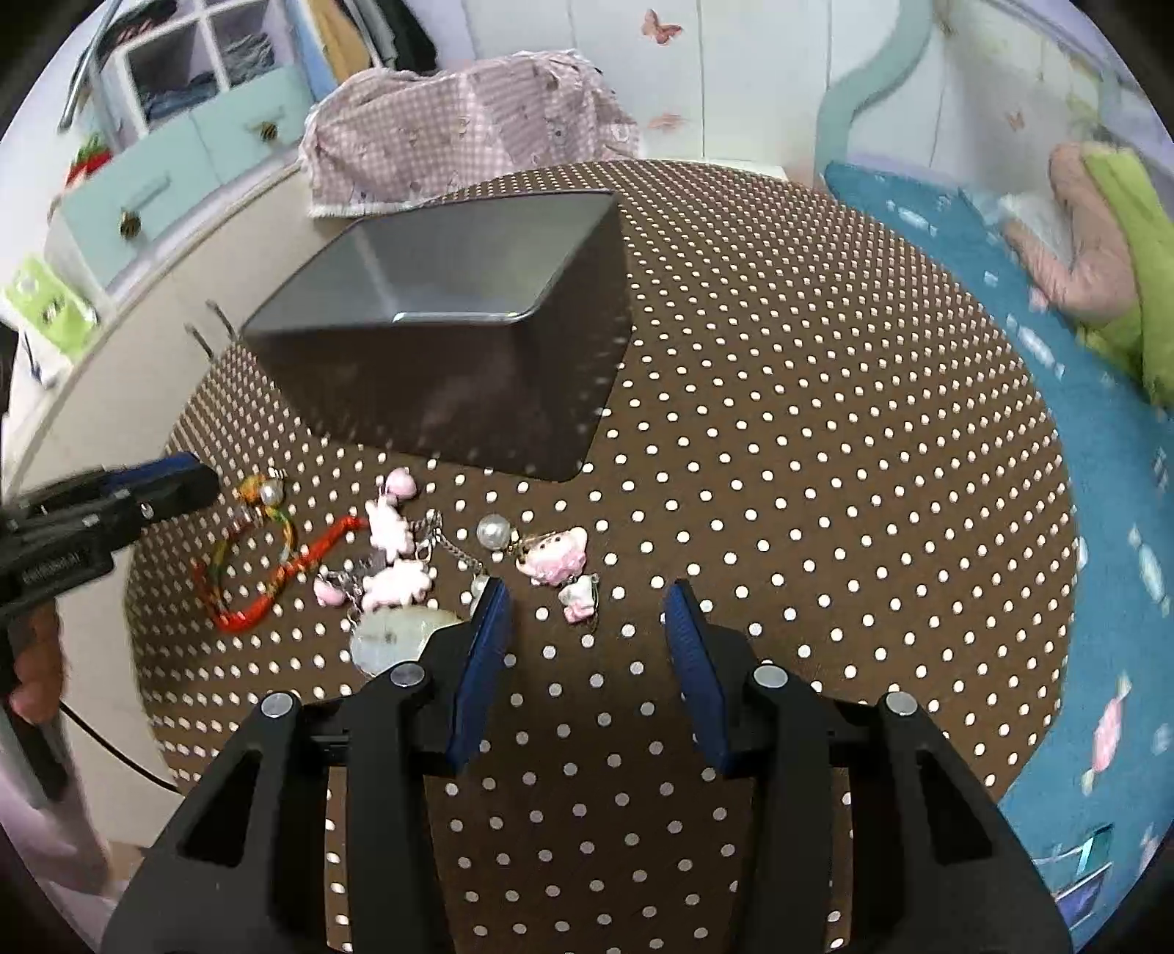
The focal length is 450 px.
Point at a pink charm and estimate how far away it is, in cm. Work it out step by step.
Pixel: (556, 558)
Endpoints: (518, 570), (586, 551)
Apparent size = √((586 − 518)² + (570 − 551)²) = 71 px
Real size ≈ 2.2 cm
Distance from the camera = focal length × real size ÷ apparent size = 450 × 2.2 ÷ 71 = 13.9 cm
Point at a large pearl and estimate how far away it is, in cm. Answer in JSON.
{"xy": [495, 531], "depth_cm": 14.2}
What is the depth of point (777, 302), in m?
0.204
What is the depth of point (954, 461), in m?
0.139
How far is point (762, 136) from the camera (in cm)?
107.2
